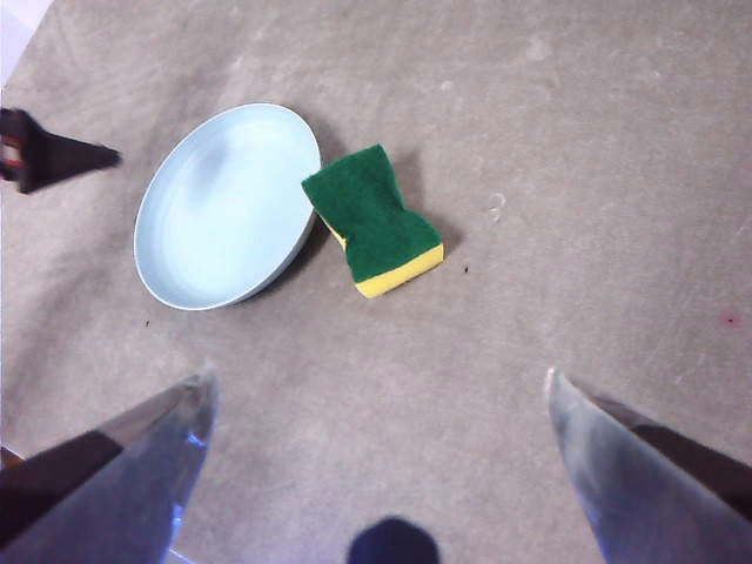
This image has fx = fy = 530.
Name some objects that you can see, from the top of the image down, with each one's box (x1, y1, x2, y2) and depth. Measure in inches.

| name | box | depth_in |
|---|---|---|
| light blue oval plate | [134, 103, 321, 310] | 19.1 |
| green and yellow sponge | [302, 145, 444, 297] | 14.5 |

